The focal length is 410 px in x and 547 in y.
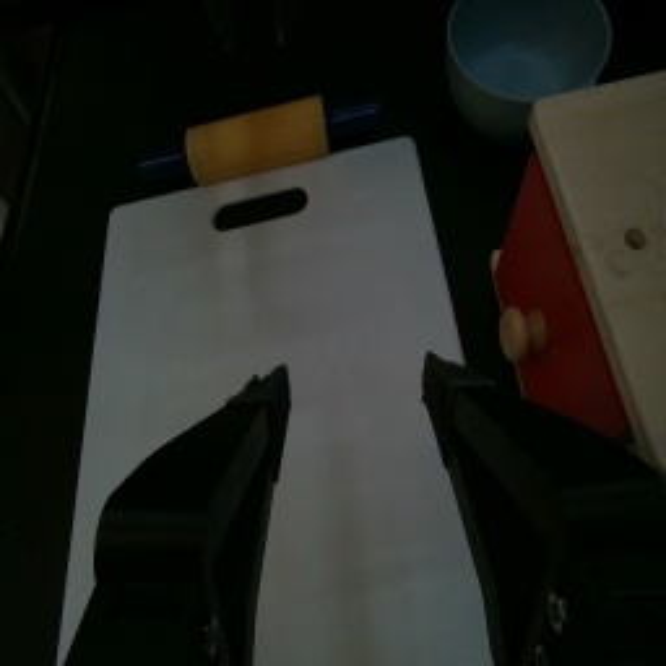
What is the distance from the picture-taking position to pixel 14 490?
10.83 inches

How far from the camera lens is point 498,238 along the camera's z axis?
29.7 cm

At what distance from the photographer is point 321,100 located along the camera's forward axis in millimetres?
315

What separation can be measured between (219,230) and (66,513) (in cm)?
18.5

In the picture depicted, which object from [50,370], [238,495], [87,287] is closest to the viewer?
[238,495]

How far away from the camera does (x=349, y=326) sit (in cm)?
28.6

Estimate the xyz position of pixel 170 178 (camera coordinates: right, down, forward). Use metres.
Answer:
(-0.145, -0.103, 0.356)

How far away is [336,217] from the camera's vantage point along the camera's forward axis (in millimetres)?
320

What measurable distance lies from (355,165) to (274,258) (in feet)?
0.297

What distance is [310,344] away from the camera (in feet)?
0.935

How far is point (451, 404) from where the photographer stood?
0.393 feet

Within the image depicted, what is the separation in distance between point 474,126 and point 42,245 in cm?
36.9

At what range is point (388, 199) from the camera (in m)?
0.320

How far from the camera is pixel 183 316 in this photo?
0.306 metres

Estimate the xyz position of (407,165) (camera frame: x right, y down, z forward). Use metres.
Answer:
(0.058, -0.103, 0.329)

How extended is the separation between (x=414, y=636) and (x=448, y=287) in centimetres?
16.7

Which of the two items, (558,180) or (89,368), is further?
(89,368)

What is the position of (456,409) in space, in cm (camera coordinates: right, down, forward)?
(3.4, 1.6, 11.6)

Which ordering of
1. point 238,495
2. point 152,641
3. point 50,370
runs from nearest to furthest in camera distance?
point 152,641
point 238,495
point 50,370

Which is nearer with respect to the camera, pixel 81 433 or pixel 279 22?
pixel 81 433

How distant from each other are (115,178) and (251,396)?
32.7 centimetres

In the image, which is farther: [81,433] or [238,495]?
[81,433]

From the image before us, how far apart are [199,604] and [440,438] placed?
0.085 meters
